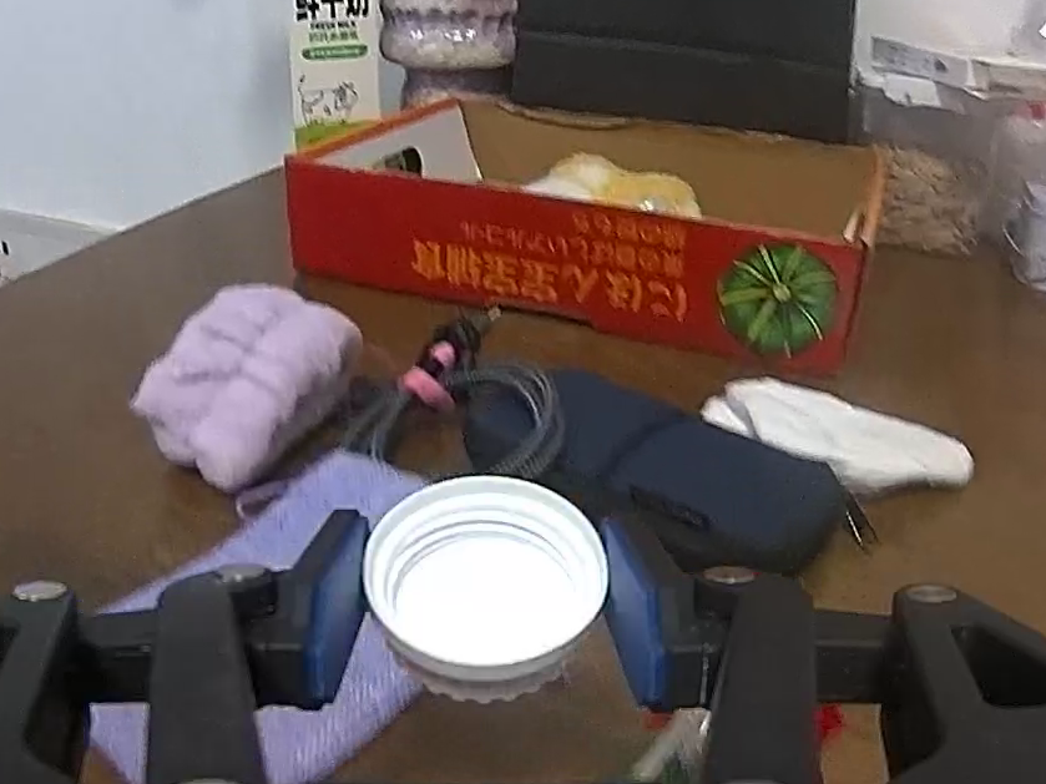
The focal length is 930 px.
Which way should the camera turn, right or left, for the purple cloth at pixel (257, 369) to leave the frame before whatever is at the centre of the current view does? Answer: right
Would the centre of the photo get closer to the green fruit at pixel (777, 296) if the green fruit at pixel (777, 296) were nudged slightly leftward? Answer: yes
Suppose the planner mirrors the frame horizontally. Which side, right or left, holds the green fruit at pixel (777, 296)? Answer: left
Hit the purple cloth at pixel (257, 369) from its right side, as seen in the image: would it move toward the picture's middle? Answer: no
